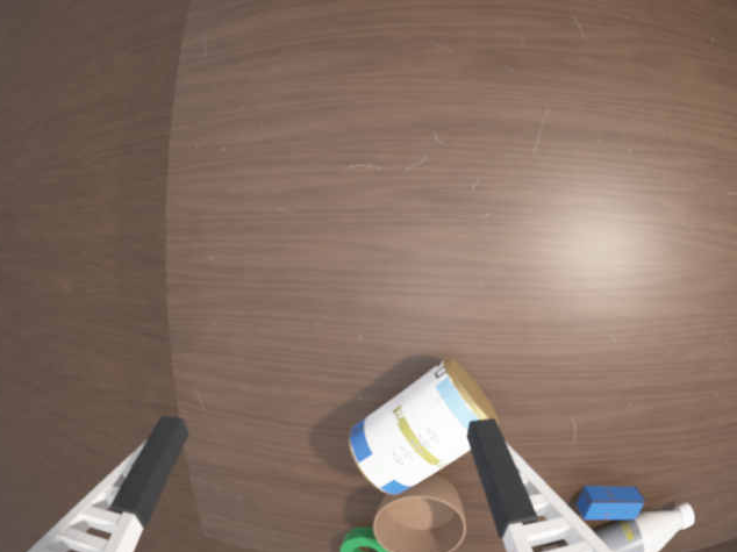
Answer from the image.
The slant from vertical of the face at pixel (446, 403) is 61 deg.
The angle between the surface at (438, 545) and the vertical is 5 deg.
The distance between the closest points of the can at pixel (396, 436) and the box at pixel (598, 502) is 15.1 centimetres.
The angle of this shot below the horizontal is 79 deg.
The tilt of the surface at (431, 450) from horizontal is 8 deg.
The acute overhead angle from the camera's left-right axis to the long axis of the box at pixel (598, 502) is 9 deg.
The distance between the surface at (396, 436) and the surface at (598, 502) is 23.2 centimetres.
